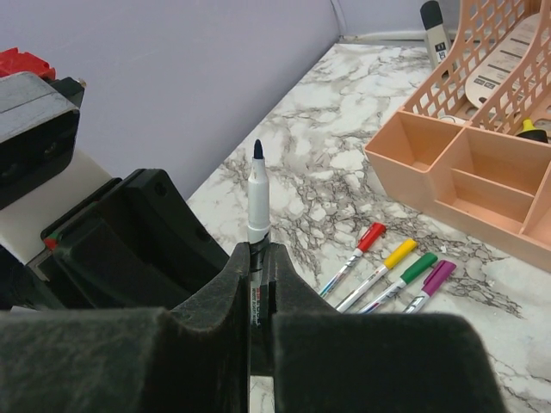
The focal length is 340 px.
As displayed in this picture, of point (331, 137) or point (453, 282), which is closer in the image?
point (453, 282)

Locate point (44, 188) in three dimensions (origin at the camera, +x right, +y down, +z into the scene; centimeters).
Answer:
(-10.3, -0.9, 14.9)

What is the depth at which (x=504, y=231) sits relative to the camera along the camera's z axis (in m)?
0.295

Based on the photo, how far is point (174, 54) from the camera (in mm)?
596

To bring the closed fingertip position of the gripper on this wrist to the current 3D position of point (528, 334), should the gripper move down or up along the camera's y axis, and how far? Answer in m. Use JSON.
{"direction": "down", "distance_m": 0.087}

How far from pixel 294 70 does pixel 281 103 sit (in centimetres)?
9.3

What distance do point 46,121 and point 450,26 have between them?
0.599 metres

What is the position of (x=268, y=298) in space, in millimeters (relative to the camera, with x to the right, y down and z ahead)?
(-2, 23, 86)

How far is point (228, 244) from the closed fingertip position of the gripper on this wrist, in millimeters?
398

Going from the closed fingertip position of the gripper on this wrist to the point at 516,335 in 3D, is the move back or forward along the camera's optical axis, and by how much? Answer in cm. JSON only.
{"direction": "forward", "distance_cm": 13.4}

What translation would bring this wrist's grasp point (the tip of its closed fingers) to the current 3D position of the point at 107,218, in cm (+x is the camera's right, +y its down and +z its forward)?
(-7.3, -1.3, 0.9)

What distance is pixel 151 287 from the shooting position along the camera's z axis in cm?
15.4

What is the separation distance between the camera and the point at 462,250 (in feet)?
1.135

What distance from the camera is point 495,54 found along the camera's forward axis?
0.425 meters

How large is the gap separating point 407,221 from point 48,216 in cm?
35.6

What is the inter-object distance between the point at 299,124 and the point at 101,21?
359mm

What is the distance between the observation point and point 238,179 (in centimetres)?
62.7

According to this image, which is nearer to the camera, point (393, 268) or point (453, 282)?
point (453, 282)

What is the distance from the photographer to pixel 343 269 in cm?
39.7

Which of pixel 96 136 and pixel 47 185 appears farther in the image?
pixel 96 136

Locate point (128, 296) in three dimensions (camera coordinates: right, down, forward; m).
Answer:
(-0.064, 0.038, 0.145)

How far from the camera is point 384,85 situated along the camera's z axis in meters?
0.564

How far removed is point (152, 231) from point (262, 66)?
23.75 inches

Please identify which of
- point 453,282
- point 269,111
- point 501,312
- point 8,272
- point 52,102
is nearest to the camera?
point 52,102

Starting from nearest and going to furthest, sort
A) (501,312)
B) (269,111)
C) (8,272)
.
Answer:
(8,272)
(501,312)
(269,111)

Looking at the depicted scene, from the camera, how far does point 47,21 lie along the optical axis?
489 millimetres

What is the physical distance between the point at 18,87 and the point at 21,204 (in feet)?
0.159
